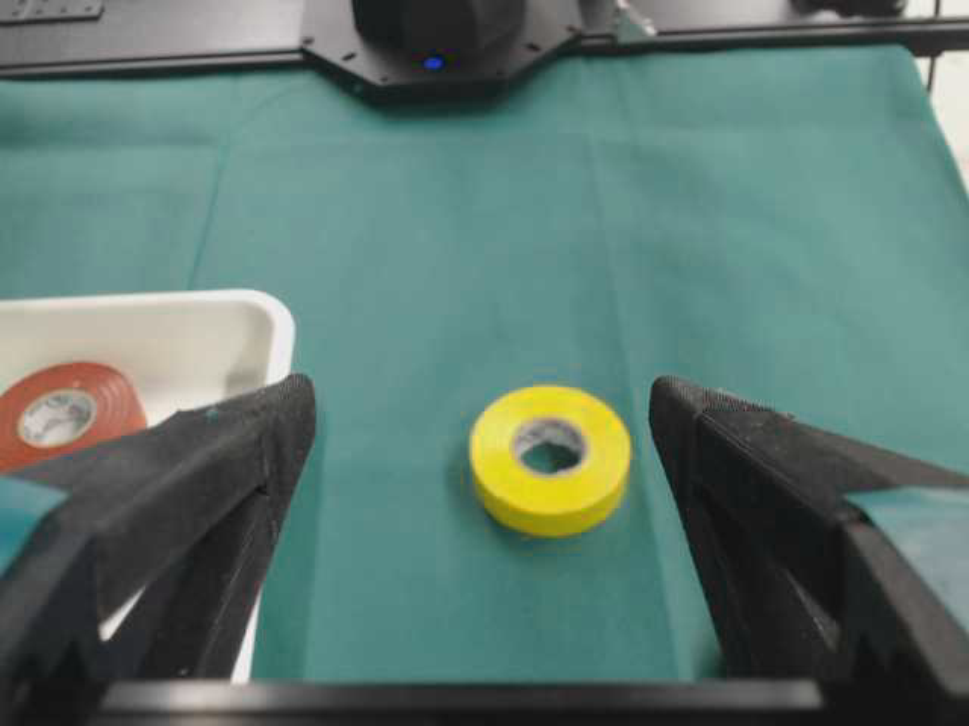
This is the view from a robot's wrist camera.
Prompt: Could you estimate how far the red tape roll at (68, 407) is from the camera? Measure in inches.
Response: Roughly 19in from the viewpoint.

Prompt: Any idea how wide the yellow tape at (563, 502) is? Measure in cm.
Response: About 7cm.

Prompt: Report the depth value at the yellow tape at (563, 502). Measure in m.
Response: Around 0.43m.

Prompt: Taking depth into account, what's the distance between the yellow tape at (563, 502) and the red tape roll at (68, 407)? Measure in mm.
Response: Estimated: 244mm.

